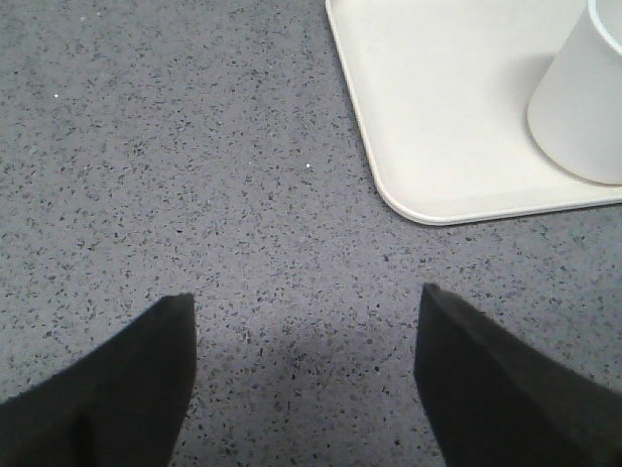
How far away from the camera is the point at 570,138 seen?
287mm

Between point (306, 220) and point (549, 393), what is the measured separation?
0.22 m

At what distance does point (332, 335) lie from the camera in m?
0.25

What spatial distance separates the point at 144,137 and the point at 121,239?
0.07m

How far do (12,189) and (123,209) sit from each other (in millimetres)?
63

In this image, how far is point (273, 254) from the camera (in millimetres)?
271

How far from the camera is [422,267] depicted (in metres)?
0.27

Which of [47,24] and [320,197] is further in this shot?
[47,24]

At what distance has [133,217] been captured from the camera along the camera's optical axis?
275mm

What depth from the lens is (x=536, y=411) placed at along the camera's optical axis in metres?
0.07

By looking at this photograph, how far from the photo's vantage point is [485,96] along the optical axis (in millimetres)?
334

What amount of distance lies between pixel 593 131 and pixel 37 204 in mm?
307

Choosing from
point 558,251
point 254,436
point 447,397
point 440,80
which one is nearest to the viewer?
point 447,397

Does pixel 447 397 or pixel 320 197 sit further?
pixel 320 197

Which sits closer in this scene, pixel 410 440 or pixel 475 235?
pixel 410 440

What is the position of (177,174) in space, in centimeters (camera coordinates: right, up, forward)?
(-7.8, 3.4, 29.0)

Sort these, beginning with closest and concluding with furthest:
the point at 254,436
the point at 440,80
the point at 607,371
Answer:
1. the point at 254,436
2. the point at 607,371
3. the point at 440,80

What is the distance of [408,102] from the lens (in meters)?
0.33

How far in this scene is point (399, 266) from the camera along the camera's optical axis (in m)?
0.27

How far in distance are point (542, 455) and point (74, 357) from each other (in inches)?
8.93

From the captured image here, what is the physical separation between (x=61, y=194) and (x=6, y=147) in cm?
4.9

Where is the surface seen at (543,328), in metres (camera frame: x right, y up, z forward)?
(0.120, -0.049, 0.262)

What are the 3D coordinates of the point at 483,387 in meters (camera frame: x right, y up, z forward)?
(0.028, -0.025, 0.084)
